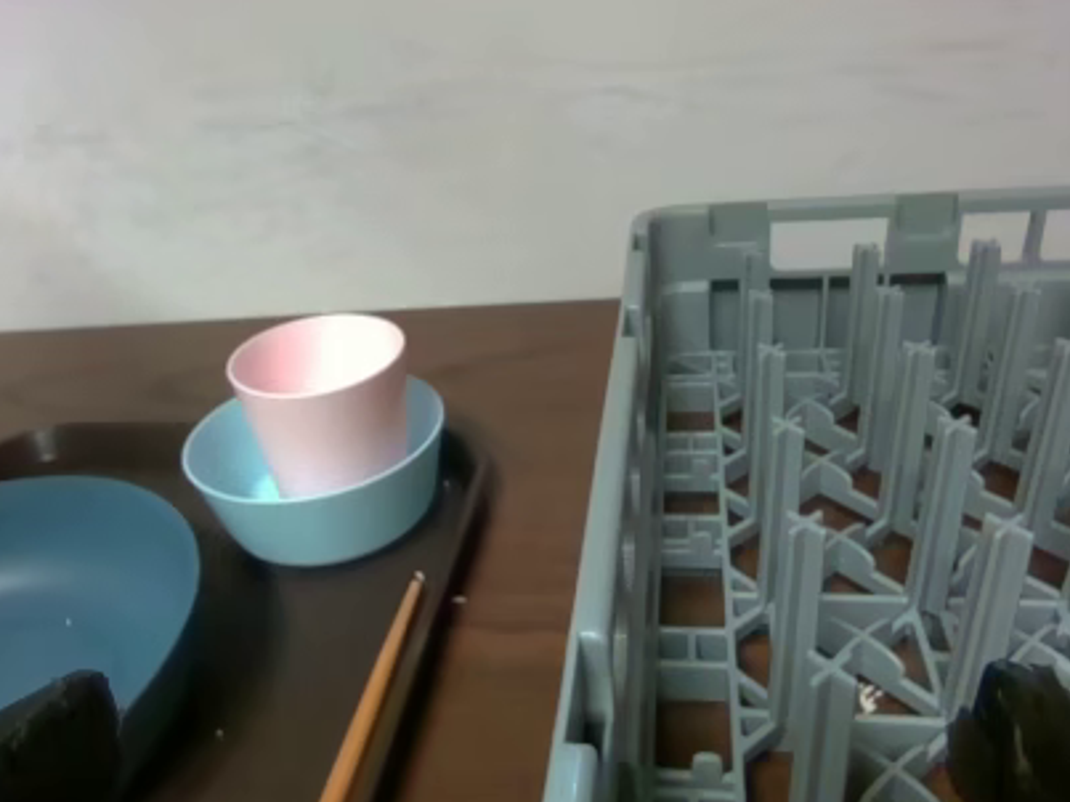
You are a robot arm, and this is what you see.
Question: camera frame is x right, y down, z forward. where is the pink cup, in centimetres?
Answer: [-9.5, -2.8, 39.1]

